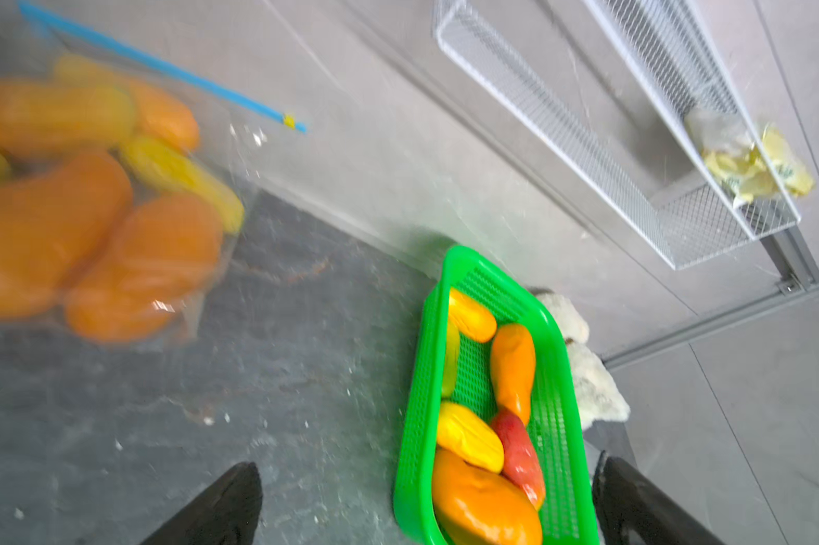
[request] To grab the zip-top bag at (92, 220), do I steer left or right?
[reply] left
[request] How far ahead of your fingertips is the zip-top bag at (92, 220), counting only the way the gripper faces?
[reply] about 0.175 metres
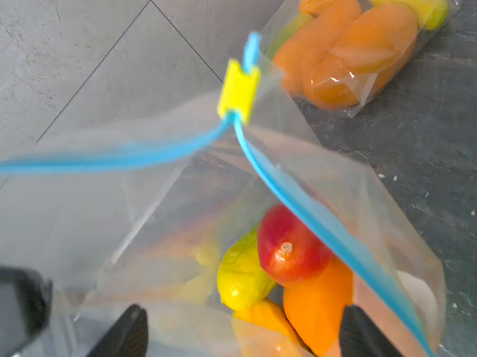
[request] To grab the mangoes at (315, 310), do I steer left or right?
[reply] right
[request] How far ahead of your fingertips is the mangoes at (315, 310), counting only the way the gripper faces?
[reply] about 0.109 metres
